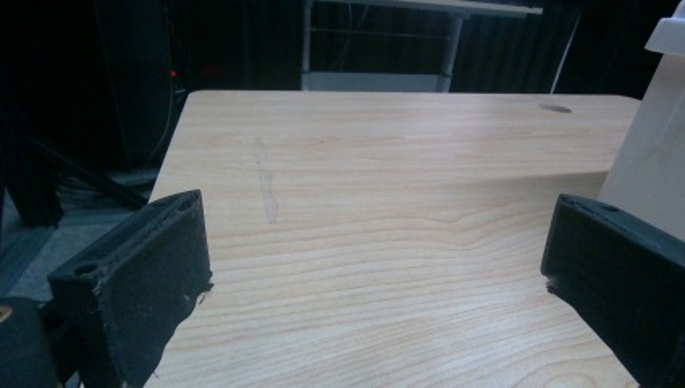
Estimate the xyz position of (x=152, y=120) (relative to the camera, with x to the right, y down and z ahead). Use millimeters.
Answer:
(-714, -278, 1312)

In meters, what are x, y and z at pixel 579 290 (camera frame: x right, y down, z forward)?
(0.055, 0.022, 0.081)

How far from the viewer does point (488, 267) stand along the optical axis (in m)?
0.208

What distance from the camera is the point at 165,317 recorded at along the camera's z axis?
0.073 meters

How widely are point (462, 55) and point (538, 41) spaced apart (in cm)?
39.6

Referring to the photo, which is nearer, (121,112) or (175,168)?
(175,168)

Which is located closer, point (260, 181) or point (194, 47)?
point (260, 181)

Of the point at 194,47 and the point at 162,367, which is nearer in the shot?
the point at 162,367

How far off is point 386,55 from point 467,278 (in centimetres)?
180.1

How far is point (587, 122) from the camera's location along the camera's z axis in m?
0.501

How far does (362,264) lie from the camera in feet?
0.667

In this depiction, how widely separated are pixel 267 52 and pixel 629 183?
1.637m

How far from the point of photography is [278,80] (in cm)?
169.8

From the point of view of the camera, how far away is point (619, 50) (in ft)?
5.593

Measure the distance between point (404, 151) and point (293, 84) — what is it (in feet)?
4.859

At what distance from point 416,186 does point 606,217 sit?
0.709 ft

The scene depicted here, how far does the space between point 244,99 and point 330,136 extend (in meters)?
0.174

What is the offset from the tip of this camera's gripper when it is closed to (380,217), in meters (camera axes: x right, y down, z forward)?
(0.017, 0.009, 0.134)

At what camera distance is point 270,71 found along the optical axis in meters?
1.676

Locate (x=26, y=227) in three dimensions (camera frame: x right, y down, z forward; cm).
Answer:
(-94.9, 9.9, 104.5)

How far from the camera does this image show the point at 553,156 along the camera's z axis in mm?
373

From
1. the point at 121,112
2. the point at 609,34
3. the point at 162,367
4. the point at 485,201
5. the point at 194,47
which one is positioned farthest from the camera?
the point at 609,34

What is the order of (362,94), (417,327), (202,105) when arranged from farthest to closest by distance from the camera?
(362,94) → (202,105) → (417,327)

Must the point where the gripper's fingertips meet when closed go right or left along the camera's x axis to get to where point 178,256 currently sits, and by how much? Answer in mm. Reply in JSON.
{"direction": "left", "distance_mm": 46}

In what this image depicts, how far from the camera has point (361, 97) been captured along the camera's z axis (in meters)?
0.529

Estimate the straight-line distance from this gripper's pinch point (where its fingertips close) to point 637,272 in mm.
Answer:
67

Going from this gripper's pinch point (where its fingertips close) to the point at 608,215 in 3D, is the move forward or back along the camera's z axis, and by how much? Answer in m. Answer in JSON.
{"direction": "back", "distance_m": 0.037}
